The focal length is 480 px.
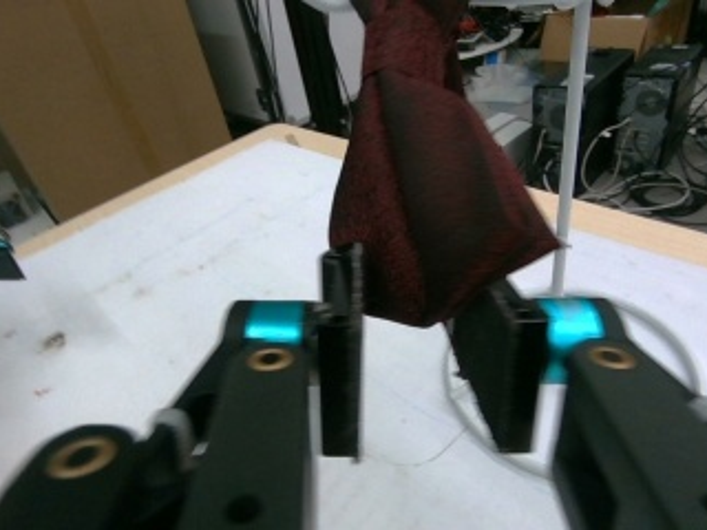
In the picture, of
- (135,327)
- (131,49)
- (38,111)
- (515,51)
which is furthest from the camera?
(515,51)

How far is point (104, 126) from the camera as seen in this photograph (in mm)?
1826

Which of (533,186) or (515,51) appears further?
(515,51)

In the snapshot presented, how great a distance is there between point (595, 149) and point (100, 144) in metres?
1.795

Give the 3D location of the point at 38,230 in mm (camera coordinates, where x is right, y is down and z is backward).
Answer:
(-1256, -137, -1922)

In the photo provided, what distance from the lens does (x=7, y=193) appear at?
203.8 centimetres

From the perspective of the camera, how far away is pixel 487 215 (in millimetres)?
86

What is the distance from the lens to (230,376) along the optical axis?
65 mm

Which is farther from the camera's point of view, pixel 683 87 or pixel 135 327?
pixel 683 87

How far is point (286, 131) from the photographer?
2.401 ft

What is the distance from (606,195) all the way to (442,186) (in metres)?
1.770

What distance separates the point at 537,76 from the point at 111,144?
84.40 inches

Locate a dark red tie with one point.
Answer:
(427,188)

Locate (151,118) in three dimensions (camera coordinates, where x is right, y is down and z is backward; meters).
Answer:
(-0.808, -0.589, -1.925)

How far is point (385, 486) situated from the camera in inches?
9.43

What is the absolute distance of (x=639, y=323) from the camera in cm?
29.0

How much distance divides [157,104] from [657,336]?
79.77 inches

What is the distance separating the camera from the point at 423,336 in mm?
316
